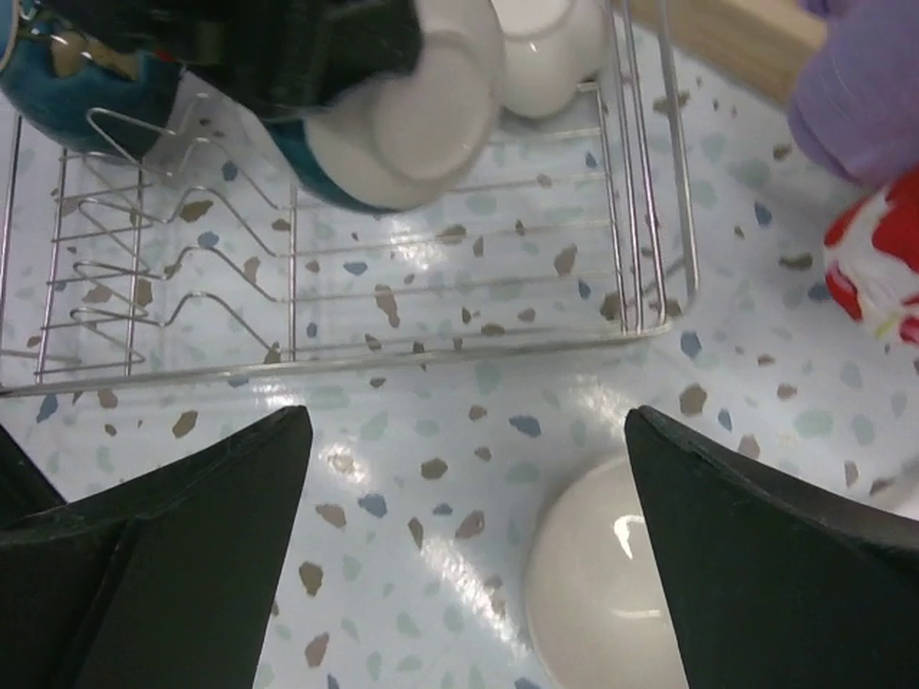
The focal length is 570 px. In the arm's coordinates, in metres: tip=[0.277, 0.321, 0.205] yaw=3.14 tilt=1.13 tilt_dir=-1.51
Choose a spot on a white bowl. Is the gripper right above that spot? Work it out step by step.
White bowl: at (556, 39)
Going straight down, the gripper lands at: (510, 462)
Error right in the picture ≈ 0.034 m
Error up in the picture ≈ 0.226 m
Picture right, in the arm's axes = (cos(yaw), sin(yaw)) = (cos(3.14), sin(3.14)) = (-1.000, 0.002)
Picture up, in the arm's axes = (-sin(yaw), cos(yaw)) = (-0.002, -1.000)
Move = error right × picture right + error up × picture up = 0.034 × (-1.000, 0.002) + 0.226 × (-0.002, -1.000) = (-0.034, -0.226) m
New position = tip + move = (0.277, 0.321) + (-0.034, -0.226) = (0.243, 0.095) m
Distance to move = √((-0.034)² + (-0.226)²) = 0.229 m
Lined up (within 0.02 m)? 0.229 ≥ 0.02, so no
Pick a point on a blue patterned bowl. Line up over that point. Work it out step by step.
Blue patterned bowl: at (49, 79)
Going straight down, the gripper lands at: (510, 462)
Error right in the picture ≈ -0.233 m
Error up in the picture ≈ 0.194 m
Picture right, in the arm's axes = (cos(yaw), sin(yaw)) = (cos(3.14), sin(3.14)) = (-1.000, 0.002)
Picture up, in the arm's axes = (-sin(yaw), cos(yaw)) = (-0.002, -1.000)
Move = error right × picture right + error up × picture up = -0.233 × (-1.000, 0.002) + 0.194 × (-0.002, -1.000) = (0.233, -0.194) m
New position = tip + move = (0.277, 0.321) + (0.233, -0.194) = (0.510, 0.127) m
Distance to move = √(0.233² + (-0.194)²) = 0.303 m
Lined up to begin with (within 0.02 m)? 0.303 ≥ 0.02, so no
